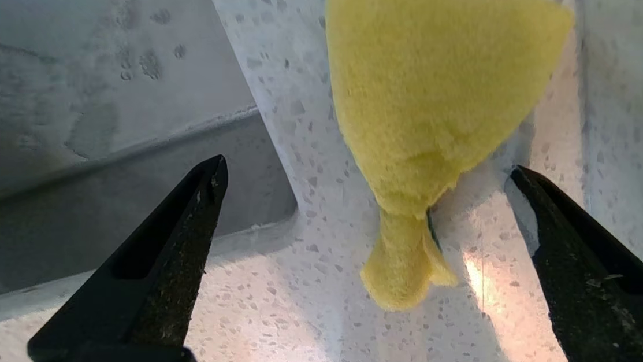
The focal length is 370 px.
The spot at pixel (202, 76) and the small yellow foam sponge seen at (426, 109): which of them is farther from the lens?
The spot at pixel (202, 76).
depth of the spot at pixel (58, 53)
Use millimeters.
About 327 mm.
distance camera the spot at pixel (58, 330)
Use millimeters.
About 64 mm.
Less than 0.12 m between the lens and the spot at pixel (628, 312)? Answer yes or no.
Yes.
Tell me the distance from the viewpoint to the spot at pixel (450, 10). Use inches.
About 3.7 in.
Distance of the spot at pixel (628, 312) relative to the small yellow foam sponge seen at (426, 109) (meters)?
About 0.065 m.
